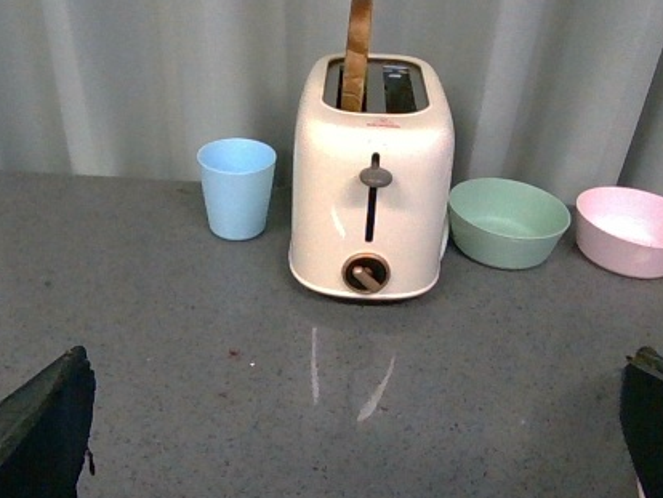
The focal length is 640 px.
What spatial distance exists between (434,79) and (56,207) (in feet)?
1.40

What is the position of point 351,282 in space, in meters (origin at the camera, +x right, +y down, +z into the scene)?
(0.016, 0.028, 0.539)

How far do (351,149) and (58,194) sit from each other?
399mm

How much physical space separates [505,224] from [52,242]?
47.5 cm

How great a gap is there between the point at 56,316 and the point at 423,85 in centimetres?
37.9

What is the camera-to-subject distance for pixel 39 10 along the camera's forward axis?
0.65m

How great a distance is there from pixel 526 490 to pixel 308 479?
0.14 meters

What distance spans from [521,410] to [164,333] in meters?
0.28

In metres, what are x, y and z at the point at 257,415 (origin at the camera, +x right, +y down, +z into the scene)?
(-0.053, 0.118, 0.455)

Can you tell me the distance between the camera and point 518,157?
0.74 meters

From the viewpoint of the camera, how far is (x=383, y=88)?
1.906ft

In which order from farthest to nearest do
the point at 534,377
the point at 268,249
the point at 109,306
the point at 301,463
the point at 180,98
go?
the point at 180,98
the point at 268,249
the point at 109,306
the point at 534,377
the point at 301,463

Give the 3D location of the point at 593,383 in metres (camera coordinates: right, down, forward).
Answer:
(0.203, 0.104, 0.508)

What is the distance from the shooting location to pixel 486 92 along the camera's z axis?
67.5 centimetres

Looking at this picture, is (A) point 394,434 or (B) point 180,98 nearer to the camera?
(A) point 394,434

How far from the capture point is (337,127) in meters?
0.49

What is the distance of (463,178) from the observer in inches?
29.15

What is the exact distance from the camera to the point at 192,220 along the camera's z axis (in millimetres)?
681

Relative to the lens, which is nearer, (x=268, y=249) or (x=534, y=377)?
(x=534, y=377)

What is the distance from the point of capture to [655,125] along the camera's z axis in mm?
710

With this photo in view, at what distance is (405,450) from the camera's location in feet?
1.44

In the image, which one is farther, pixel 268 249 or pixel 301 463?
pixel 268 249

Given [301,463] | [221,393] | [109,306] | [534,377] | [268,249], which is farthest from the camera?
[268,249]
